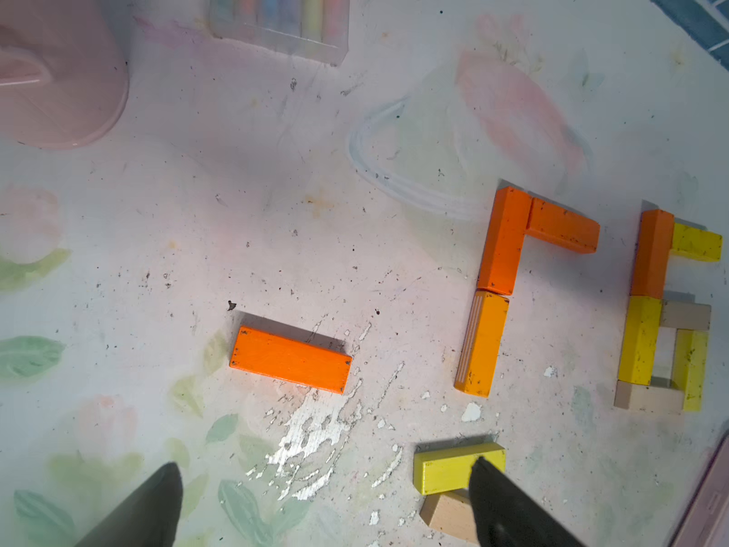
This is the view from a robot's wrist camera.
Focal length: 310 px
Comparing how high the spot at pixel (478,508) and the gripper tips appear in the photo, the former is lower.
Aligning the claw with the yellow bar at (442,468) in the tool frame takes 10.3 cm right and 16.0 cm down.
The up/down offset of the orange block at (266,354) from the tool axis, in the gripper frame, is 5.0 cm down.
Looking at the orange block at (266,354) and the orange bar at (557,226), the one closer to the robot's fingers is the orange block.
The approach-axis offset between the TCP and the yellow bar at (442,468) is 11.2 cm.
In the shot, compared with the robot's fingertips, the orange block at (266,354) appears higher.
